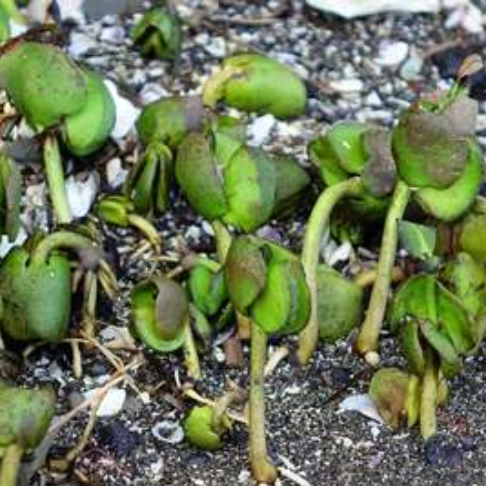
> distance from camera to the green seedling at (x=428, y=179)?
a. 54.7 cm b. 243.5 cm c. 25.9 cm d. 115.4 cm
a. 54.7 cm
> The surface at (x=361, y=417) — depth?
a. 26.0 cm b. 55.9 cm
b. 55.9 cm
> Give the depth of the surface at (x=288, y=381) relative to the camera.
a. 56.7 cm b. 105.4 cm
a. 56.7 cm
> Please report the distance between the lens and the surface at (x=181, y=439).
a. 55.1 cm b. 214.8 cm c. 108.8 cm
a. 55.1 cm
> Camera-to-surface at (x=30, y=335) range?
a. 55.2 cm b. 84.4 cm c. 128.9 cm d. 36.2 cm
a. 55.2 cm
